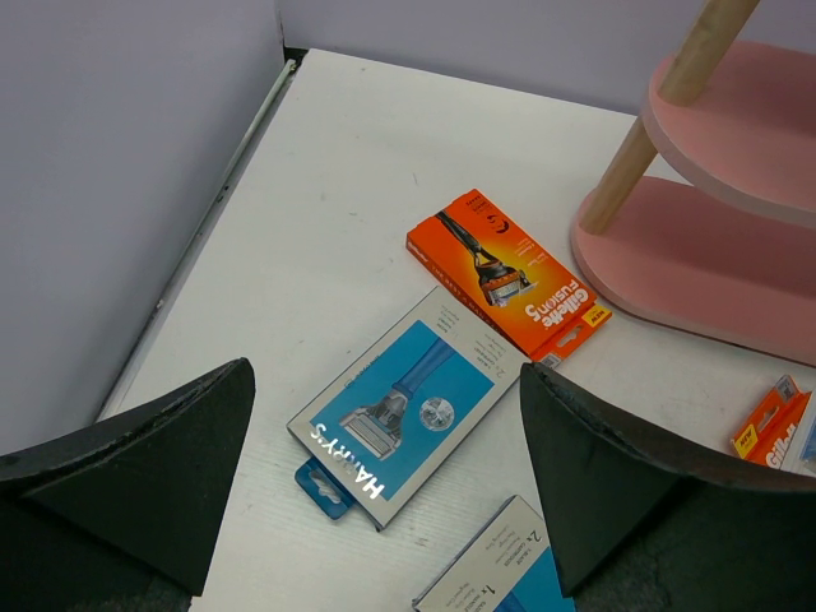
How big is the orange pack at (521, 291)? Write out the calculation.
Actual size ≈ 19.2 cm
Opposite edges: (436, 216), (580, 343)
Size in pixels = √((580 - 436)² + (343 - 216)²) = 192 px
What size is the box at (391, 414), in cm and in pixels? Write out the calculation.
Actual size ≈ 20.5 cm
Opposite edges: (315, 499), (477, 319)
Size in pixels = √((477 - 315)² + (499 - 319)²) = 242 px
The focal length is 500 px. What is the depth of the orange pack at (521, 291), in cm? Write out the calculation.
Distance = focal length · actual size / size in pixels = 500 · 19.2 / 192 = 50.0 cm
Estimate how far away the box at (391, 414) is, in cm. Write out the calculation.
Distance = focal length · actual size / size in pixels = 500 · 20.5 / 242 = 42.4 cm
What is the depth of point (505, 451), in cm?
43.7
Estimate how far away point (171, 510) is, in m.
0.098
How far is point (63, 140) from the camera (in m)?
0.366
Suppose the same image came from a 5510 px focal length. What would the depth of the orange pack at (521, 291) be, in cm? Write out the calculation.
Distance = focal length · actual size / size in pixels = 5510 · 19.2 / 192 = 551.0 cm
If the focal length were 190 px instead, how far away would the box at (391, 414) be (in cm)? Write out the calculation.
Distance = focal length · actual size / size in pixels = 190 · 20.5 / 242 = 16.1 cm
